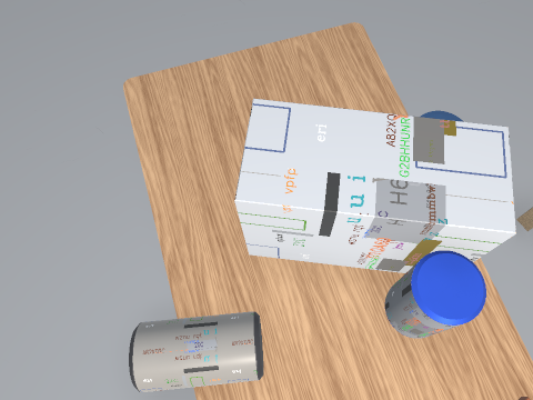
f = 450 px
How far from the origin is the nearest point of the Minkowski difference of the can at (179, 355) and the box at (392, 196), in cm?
7
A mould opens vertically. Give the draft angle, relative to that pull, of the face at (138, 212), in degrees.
90
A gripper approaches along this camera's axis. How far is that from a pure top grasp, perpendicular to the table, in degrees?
23
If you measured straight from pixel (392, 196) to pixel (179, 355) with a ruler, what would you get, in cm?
24
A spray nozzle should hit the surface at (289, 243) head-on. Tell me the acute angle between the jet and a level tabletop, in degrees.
0
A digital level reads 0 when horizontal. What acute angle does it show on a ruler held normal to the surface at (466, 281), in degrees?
90
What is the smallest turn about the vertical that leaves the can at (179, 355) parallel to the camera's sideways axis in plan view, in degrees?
4
